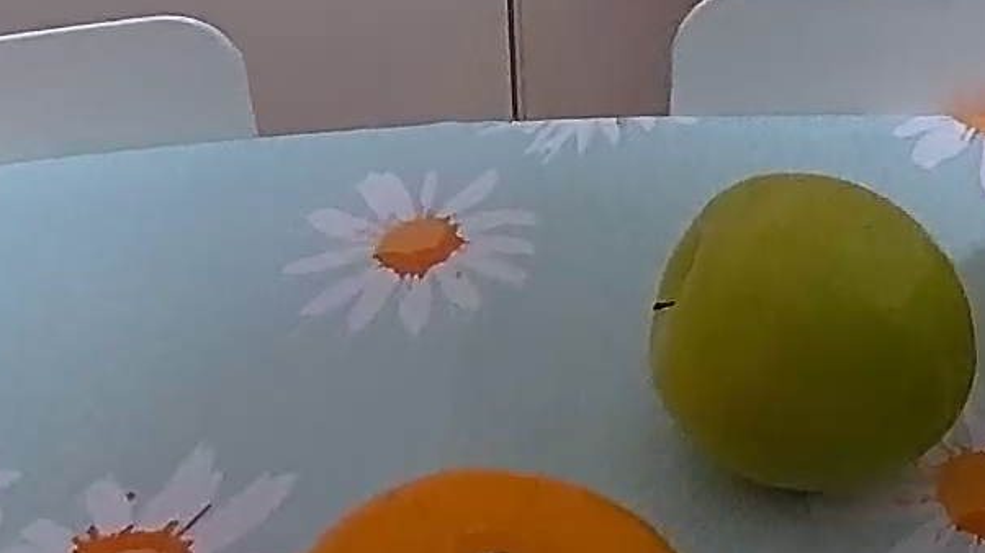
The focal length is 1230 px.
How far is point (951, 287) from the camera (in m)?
0.193
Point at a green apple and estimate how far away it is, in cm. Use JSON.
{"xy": [814, 321], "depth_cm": 18.4}
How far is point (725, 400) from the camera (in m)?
0.192
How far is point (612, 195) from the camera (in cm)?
27.7
